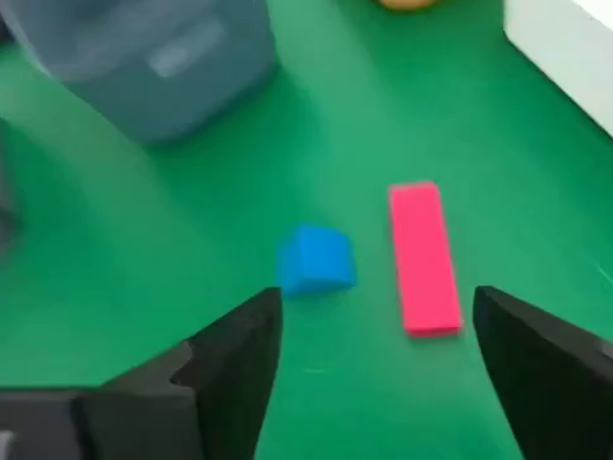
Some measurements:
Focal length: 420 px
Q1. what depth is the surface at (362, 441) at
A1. 0.176 meters.

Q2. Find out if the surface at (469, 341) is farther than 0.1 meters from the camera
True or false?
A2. True.

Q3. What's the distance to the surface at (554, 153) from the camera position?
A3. 0.213 meters.

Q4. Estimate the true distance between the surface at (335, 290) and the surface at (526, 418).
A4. 0.136 meters.

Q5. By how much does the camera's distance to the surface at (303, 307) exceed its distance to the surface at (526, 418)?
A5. 0.134 meters.

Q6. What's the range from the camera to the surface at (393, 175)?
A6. 0.233 meters.

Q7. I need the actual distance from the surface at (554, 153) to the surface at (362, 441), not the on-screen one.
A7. 0.176 meters.

